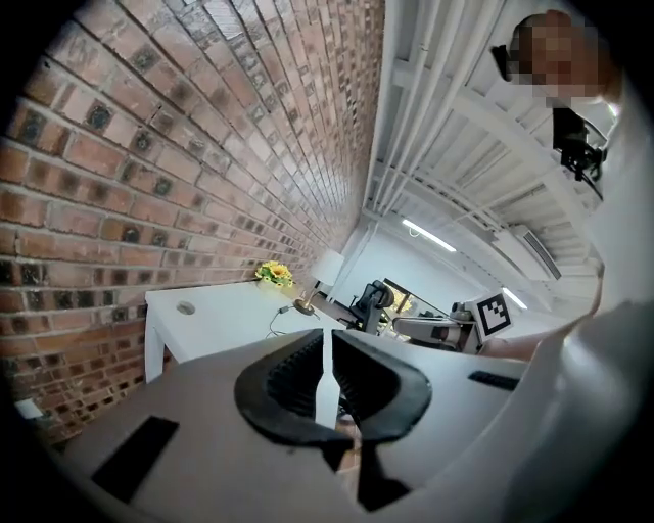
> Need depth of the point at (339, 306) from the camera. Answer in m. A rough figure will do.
about 4.09 metres
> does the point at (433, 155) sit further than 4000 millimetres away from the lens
nope
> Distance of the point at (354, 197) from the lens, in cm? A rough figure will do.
about 206 centimetres
